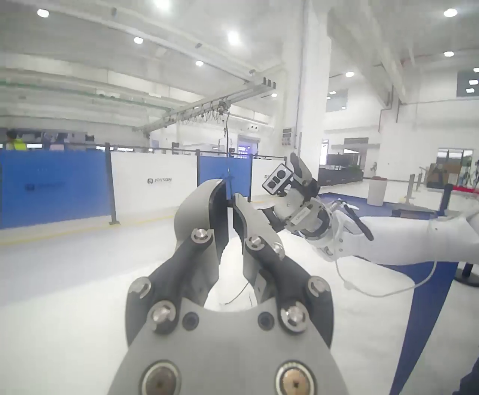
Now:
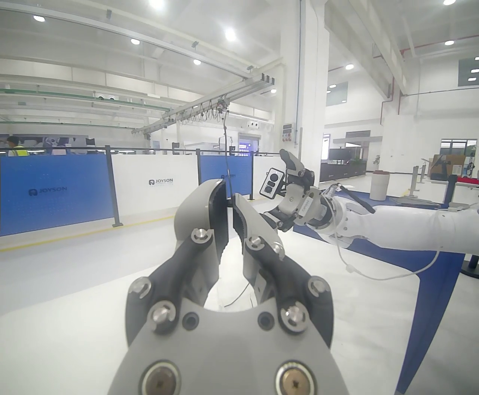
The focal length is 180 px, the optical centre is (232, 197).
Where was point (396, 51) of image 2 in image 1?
[396, 60]
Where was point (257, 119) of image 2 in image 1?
[257, 122]
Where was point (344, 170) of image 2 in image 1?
[342, 175]
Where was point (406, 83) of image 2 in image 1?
[405, 93]
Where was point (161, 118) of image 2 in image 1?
[161, 118]
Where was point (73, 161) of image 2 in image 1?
[71, 156]
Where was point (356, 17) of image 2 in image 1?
[358, 26]
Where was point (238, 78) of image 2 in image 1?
[240, 81]
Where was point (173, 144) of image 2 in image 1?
[173, 144]
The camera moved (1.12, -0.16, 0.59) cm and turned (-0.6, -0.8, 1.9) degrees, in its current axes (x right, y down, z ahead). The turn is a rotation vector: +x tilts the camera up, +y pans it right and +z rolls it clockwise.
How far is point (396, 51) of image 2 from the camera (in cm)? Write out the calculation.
Match in image 1: (396, 60)
Lens distortion: too large to triangulate
Depth by eye ≈ 463.4 cm
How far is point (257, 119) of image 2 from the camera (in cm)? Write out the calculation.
Match in image 1: (257, 122)
Lens distortion: small
Without the rotation = (257, 122) rotated by (0.6, 0.8, -1.9) degrees = (257, 119)
Shift in x = 257 − 257 = 0 px, too small to triangulate
Depth by eye ≈ 574.7 cm
